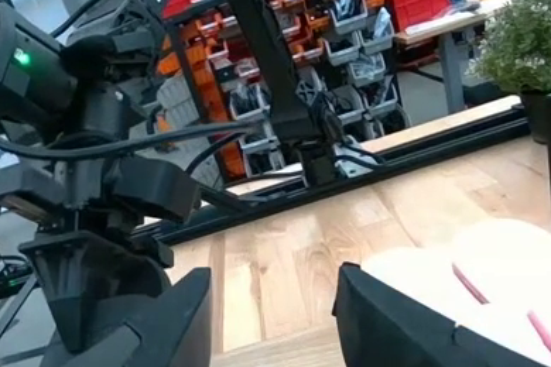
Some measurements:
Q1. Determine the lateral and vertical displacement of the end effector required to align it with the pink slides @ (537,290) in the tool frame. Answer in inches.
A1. The in-plane displacement from the gripper axis to the pink slides @ (537,290) amounts to 7.0 in to the right and 3.4 in down.

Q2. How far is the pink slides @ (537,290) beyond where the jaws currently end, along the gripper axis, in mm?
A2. 144 mm ahead.

